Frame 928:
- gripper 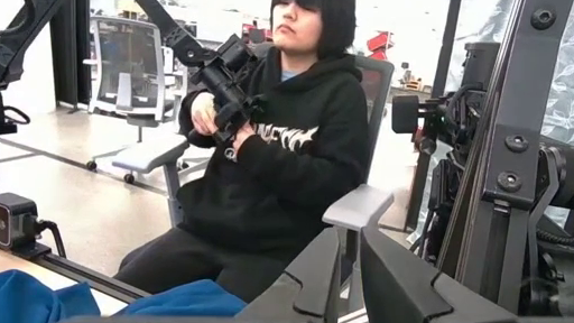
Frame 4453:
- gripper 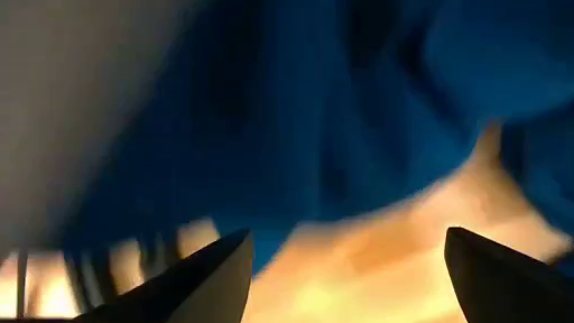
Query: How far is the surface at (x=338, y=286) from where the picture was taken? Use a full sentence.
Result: From the lens, the surface at (x=338, y=286) is about 24.5 centimeters away.
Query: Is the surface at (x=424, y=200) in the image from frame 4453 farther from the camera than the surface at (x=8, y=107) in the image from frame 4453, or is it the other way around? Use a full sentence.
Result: Comparing the surface at (x=424, y=200) in the image from frame 4453 with the surface at (x=8, y=107) in the image from frame 4453, the object at greater depth is the surface at (x=424, y=200) in the image from frame 4453.
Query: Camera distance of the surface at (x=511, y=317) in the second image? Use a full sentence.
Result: The range from the camera to the surface at (x=511, y=317) in the second image is 7.1 centimeters.
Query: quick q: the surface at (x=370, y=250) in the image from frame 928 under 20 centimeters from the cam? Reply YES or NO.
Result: YES.
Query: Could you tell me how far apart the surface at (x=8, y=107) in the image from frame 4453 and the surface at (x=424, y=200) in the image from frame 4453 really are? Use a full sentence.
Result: The distance separating the surface at (x=8, y=107) in the image from frame 4453 and the surface at (x=424, y=200) in the image from frame 4453 is roughly 22.4 centimeters.
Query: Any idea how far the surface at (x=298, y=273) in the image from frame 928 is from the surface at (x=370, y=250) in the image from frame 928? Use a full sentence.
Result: The distance of the surface at (x=298, y=273) in the image from frame 928 from the surface at (x=370, y=250) in the image from frame 928 is about 2.3 centimeters.
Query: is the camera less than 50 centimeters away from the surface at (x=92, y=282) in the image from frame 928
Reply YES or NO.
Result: YES.
